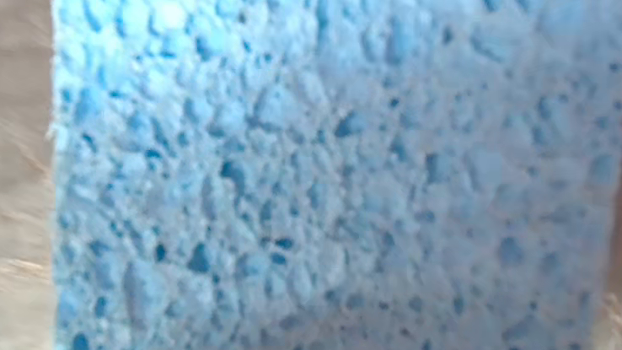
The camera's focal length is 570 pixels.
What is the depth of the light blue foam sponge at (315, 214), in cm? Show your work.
True size ≈ 7.2 cm
Opposite edges: (57, 193), (607, 238)
Apparent size = √((607 − 57)² + (238 − 193)²) = 552 px
Distance = focal length × true size ÷ apparent size = 570 × 7.2 ÷ 552 = 7.4 cm
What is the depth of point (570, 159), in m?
0.07
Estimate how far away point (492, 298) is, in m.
0.07
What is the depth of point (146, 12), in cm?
7.1
